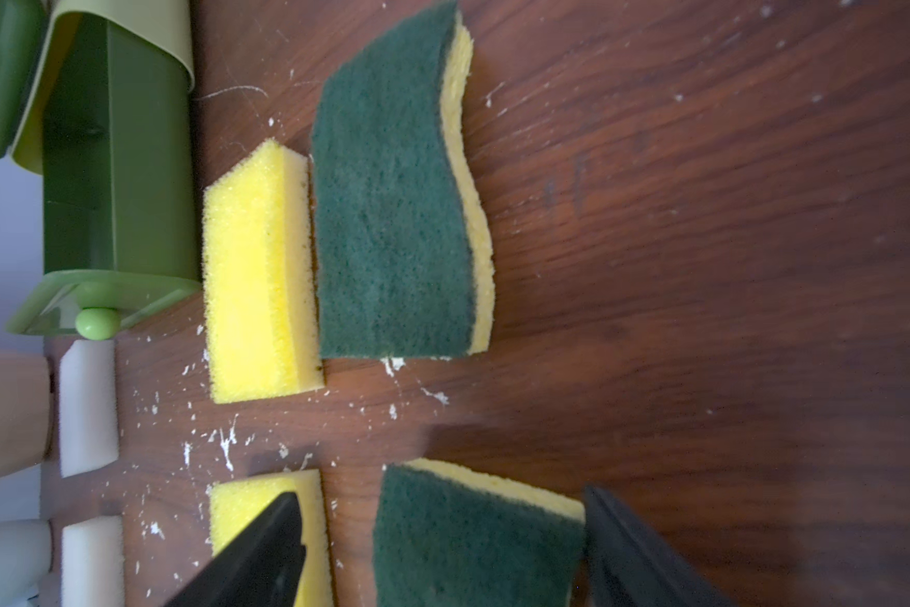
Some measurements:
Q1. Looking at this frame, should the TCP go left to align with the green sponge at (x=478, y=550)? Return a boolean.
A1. False

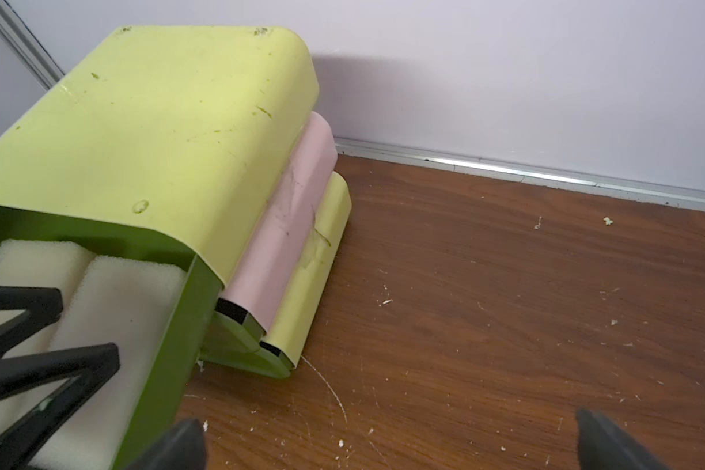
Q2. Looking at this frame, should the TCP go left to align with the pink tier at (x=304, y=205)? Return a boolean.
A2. True

